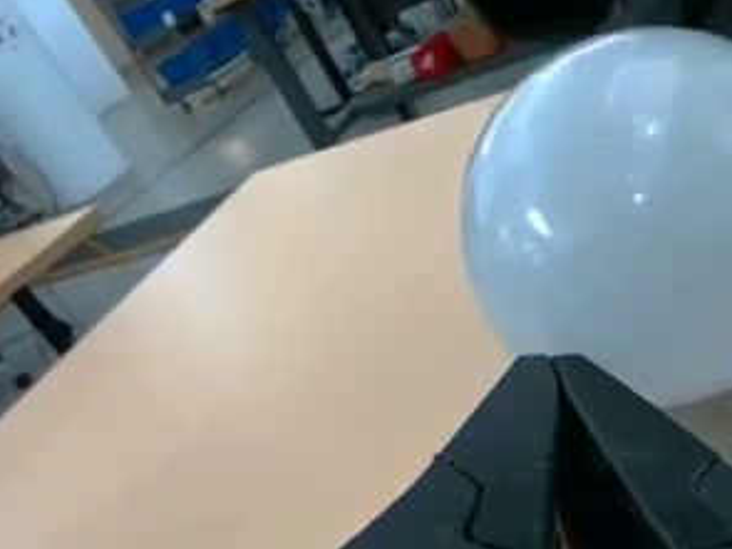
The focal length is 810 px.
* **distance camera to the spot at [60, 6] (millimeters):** 5146
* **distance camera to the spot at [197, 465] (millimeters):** 691
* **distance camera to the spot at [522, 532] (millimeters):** 60
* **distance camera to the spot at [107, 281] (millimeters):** 3648
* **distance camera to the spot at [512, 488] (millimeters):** 67
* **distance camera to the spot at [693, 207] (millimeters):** 111
